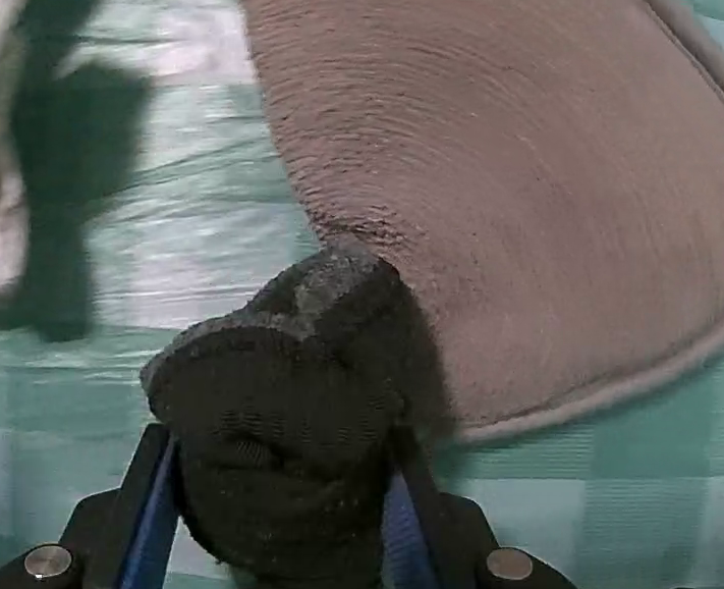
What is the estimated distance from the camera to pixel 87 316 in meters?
0.131

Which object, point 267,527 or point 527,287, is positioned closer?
point 267,527

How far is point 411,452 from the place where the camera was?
0.345ft

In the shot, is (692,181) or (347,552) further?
(692,181)

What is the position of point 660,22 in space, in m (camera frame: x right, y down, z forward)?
(0.073, -0.063, 0.127)

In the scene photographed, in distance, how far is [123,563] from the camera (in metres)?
0.075

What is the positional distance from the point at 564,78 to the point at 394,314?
0.194 ft

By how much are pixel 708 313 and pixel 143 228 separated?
0.417 feet

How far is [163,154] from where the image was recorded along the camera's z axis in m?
0.132

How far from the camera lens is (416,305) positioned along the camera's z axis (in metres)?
0.119

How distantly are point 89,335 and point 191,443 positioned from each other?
0.154 ft

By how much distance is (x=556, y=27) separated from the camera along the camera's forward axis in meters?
0.117

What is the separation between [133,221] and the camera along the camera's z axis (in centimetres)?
13.1

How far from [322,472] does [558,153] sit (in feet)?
0.243

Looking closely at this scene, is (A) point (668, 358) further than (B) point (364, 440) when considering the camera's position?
Yes

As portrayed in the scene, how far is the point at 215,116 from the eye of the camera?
0.433 feet

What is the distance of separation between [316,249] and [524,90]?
54 millimetres

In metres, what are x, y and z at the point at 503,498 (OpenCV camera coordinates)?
(0.031, 0.043, 0.128)

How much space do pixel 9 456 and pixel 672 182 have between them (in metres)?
0.163

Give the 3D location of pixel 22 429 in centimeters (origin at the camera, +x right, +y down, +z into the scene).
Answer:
(-7.8, 3.2, 12.9)

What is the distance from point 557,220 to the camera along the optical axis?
11.9 centimetres
